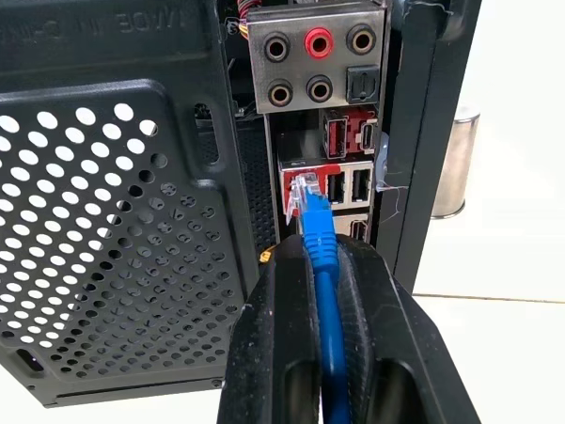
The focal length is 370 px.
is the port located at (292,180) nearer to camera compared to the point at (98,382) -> Yes
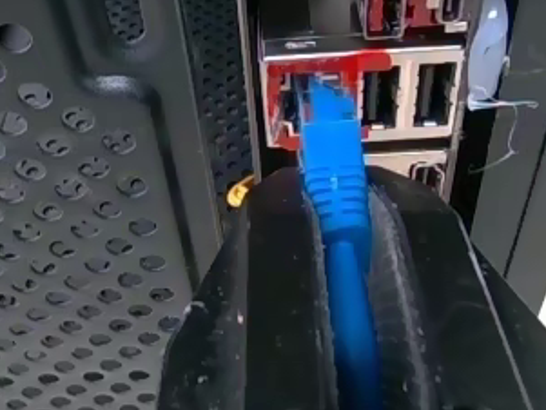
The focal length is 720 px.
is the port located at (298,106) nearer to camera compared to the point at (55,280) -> Yes
